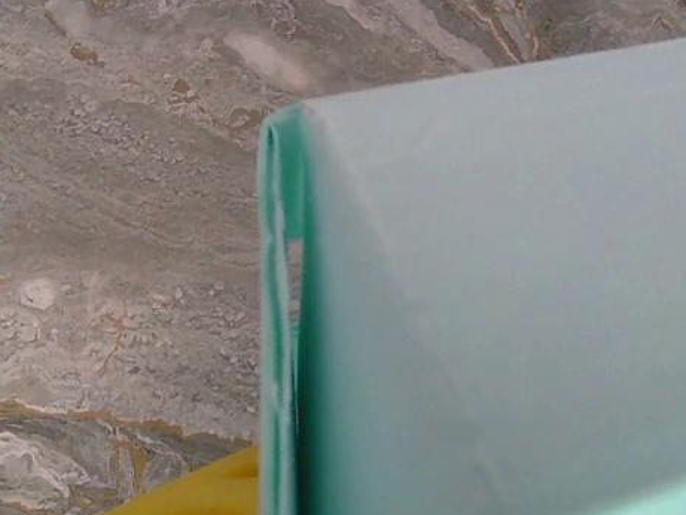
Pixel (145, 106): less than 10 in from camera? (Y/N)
Y
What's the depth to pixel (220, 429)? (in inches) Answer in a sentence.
The camera is separated from pixel (220, 429) by 7.7 in.
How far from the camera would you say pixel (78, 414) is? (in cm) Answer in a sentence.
From the lens, pixel (78, 414) is about 18.2 cm away.
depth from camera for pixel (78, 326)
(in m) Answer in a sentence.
Pixel (78, 326) is at a depth of 0.184 m.
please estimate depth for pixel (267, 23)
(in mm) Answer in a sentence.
The distance from the camera to pixel (267, 23) is 215 mm.
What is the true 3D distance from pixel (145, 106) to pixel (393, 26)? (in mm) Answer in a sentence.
Measured point to point, pixel (145, 106) and pixel (393, 26) are 102 mm apart.
